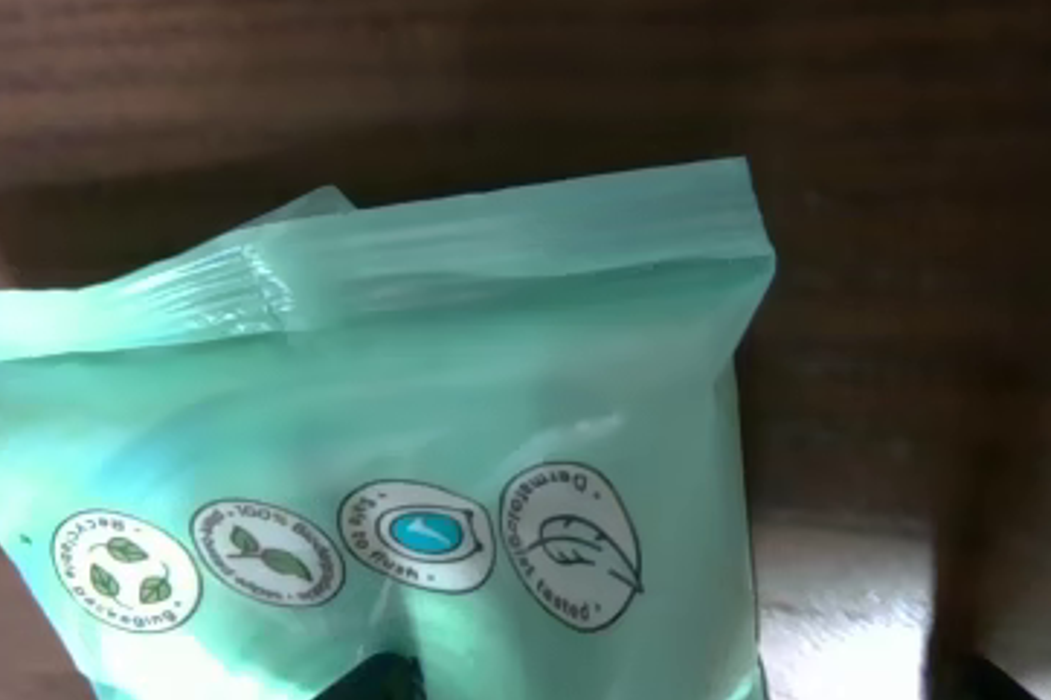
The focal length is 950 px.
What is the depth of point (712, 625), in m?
0.09
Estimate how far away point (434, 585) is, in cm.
9.0
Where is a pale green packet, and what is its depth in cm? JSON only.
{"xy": [346, 442], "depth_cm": 8.5}
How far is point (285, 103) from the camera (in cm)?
8.8
